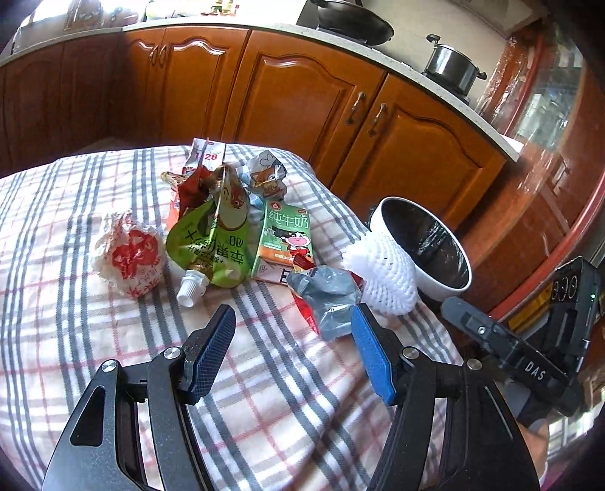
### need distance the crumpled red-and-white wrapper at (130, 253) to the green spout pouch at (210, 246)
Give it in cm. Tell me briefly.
Around 6.7cm.

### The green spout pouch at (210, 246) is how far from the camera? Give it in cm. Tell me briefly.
Close to 18.3cm.

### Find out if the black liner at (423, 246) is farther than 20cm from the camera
Yes

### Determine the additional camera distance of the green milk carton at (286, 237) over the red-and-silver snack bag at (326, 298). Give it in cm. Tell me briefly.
About 5.5cm.

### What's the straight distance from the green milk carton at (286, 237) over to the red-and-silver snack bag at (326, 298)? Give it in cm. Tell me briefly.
Around 7.6cm.

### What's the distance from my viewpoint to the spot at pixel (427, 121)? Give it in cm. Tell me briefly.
51.2cm.

